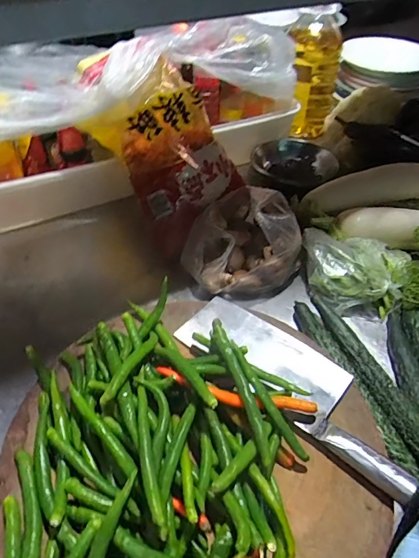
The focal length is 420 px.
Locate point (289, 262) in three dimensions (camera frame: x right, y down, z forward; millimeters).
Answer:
(145, -31, 755)

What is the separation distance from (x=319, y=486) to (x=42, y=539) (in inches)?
11.62

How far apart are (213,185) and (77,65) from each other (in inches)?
14.23

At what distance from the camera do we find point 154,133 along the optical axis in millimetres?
784

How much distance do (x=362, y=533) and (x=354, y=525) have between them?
1.1 centimetres

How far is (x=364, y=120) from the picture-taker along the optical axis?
1111 mm

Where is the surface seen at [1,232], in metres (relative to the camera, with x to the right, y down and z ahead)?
(-0.441, -0.098, 0.884)

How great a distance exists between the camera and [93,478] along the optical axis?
17.35 inches

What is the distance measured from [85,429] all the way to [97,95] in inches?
23.01

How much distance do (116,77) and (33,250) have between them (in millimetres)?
386

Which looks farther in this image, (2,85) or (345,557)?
(2,85)

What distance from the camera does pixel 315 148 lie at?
1.091m

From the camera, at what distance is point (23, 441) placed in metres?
0.485

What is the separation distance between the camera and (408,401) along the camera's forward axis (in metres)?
0.579

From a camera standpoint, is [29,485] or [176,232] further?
[176,232]

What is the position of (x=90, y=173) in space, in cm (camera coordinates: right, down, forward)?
(-24.2, -21.5, 84.8)

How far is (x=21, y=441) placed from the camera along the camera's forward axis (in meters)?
0.485

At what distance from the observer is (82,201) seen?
2.910 feet

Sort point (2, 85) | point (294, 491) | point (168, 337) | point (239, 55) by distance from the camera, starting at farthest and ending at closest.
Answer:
point (239, 55) > point (2, 85) > point (168, 337) > point (294, 491)

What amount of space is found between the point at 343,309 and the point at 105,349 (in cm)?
42.3

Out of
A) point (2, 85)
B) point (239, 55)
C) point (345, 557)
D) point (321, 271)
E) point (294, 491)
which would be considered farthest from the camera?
point (239, 55)

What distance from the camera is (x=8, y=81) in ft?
2.742
